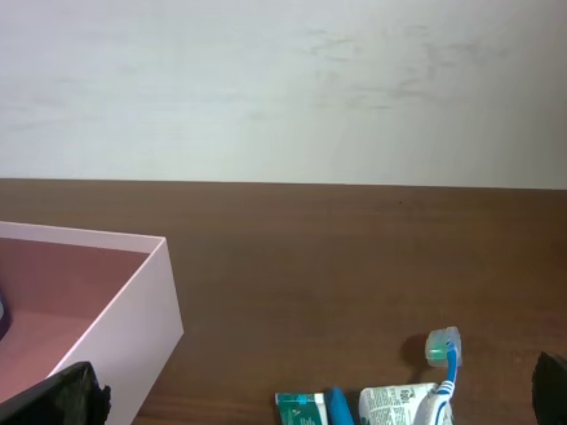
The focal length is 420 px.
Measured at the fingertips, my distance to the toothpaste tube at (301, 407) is 19.8 cm.
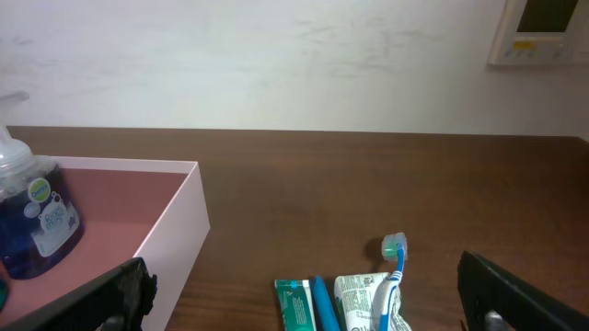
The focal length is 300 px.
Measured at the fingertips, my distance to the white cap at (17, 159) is 30.3 cm.
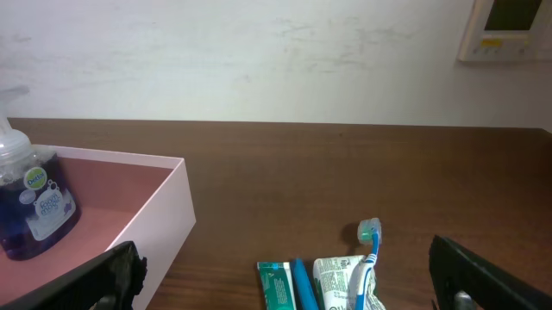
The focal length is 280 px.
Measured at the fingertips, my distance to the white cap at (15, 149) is 30.3 cm.
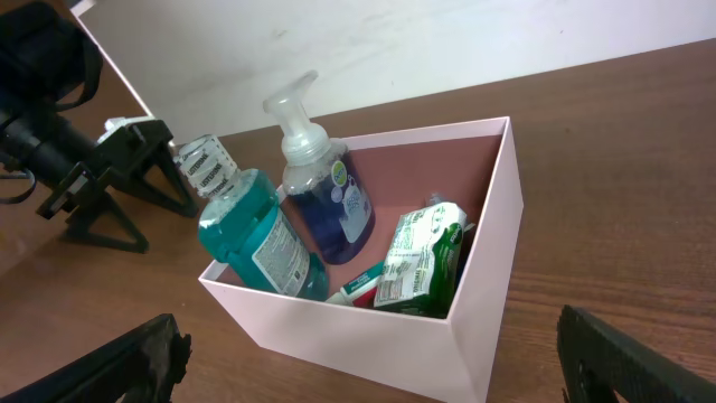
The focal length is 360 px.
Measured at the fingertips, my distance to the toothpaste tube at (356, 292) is 20.7 cm.
